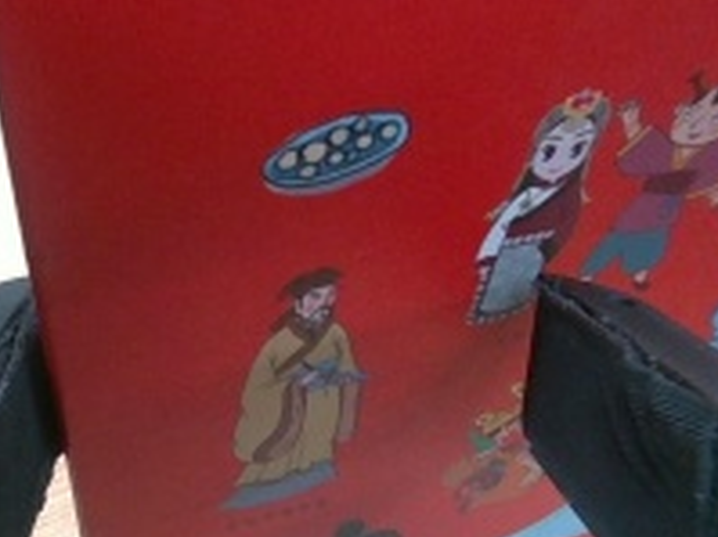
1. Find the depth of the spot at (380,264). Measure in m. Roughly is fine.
0.09
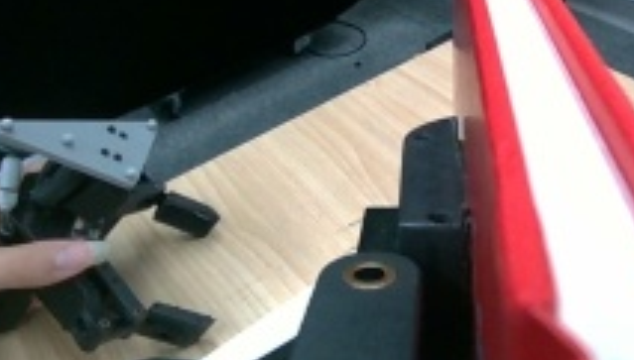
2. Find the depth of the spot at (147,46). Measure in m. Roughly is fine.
1.52
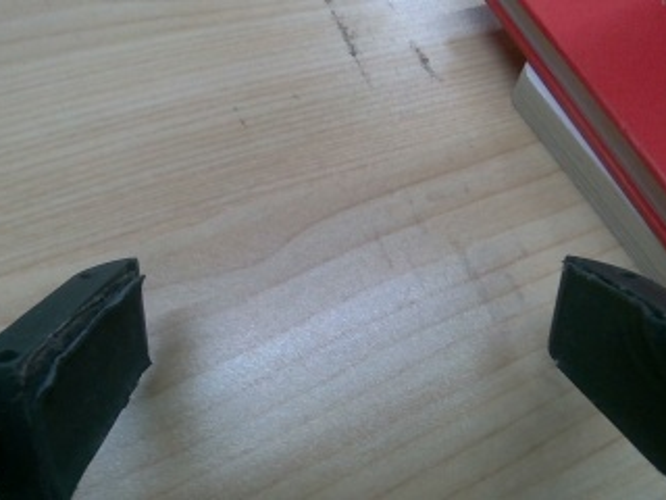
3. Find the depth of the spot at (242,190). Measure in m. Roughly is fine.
0.12
